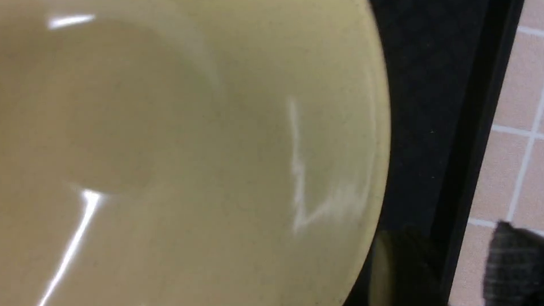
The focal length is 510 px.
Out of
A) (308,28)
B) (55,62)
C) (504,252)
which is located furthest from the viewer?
(55,62)

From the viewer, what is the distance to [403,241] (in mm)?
108

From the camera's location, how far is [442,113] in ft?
0.845

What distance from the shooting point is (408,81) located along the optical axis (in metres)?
0.254

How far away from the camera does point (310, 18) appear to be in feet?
0.607

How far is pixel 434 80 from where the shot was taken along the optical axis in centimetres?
25.4

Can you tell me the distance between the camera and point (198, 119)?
241mm

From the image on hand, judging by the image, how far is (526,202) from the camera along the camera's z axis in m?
0.268

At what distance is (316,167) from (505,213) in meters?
0.124

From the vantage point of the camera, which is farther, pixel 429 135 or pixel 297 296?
pixel 429 135

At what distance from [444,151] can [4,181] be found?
0.211m

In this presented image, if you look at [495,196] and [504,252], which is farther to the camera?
[495,196]

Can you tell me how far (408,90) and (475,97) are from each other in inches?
1.29

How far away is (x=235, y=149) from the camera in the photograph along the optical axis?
23.3cm

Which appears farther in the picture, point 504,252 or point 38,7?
point 38,7

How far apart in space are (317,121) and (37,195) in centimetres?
13.8

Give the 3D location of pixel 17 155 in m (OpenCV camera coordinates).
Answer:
(-0.118, 0.001, 0.237)

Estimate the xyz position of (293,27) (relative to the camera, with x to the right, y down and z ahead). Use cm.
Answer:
(0.8, -4.7, 19.2)

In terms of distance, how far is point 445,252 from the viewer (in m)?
0.266

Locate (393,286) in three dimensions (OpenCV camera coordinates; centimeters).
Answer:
(2.2, 2.4, 9.4)

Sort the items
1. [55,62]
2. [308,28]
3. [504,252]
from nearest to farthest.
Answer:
1. [504,252]
2. [308,28]
3. [55,62]

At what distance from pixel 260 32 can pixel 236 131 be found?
1.91 inches
